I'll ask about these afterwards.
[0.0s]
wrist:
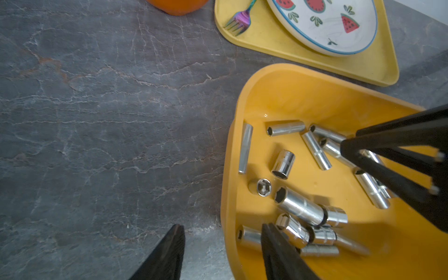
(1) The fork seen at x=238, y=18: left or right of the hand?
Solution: Right.
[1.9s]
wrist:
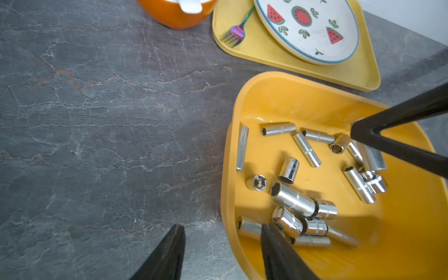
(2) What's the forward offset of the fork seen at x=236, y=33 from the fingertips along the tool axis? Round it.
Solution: 0.20 m.
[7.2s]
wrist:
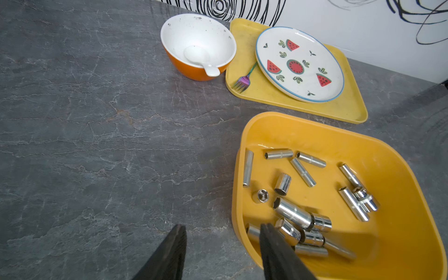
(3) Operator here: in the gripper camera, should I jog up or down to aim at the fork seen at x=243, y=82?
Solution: Up.
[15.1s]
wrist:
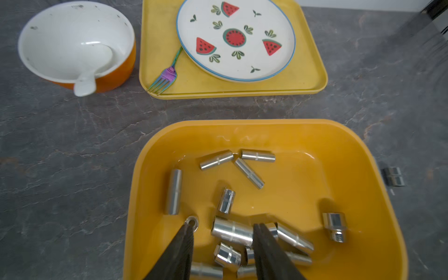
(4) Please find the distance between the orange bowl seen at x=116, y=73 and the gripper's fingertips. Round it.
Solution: 0.19 m.
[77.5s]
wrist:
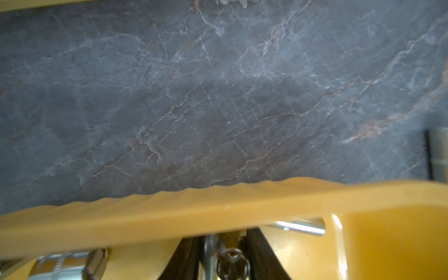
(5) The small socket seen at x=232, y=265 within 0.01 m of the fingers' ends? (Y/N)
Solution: N.
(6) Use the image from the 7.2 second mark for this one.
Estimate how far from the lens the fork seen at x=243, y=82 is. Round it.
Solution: 0.29 m.
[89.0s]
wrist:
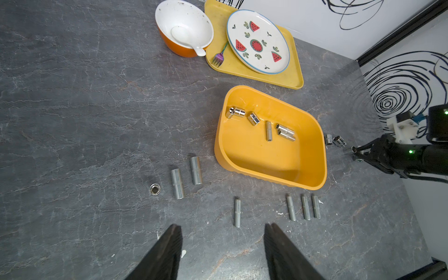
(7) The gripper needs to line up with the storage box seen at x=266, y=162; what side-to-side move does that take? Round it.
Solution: Right 0.10 m.
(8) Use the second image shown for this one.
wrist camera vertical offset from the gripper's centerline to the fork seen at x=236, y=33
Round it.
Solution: Up 0.12 m.
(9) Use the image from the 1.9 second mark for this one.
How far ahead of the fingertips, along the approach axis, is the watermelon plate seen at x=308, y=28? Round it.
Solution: 0.26 m.
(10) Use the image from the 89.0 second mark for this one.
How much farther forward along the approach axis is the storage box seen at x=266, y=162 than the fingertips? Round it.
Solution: 0.23 m.
